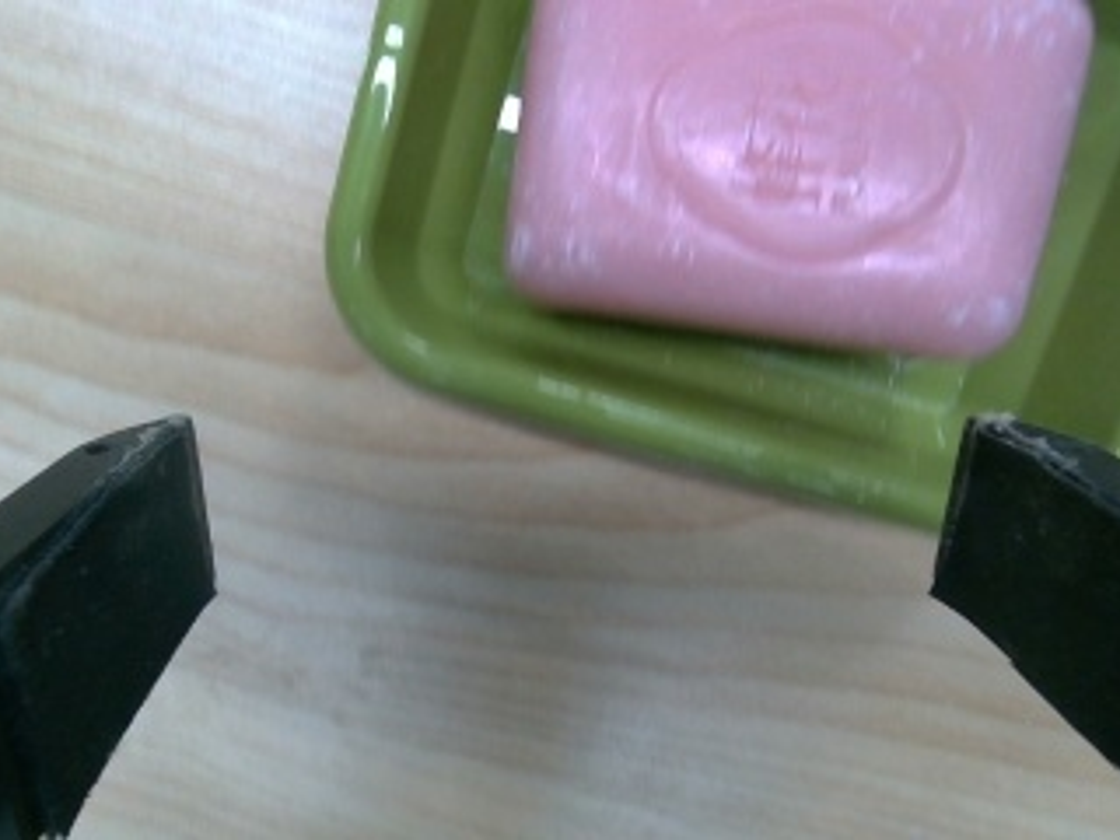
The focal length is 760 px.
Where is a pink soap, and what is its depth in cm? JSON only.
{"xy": [803, 166], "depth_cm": 9.9}
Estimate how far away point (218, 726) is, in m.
0.158
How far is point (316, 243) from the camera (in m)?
0.141
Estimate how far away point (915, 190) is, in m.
0.099
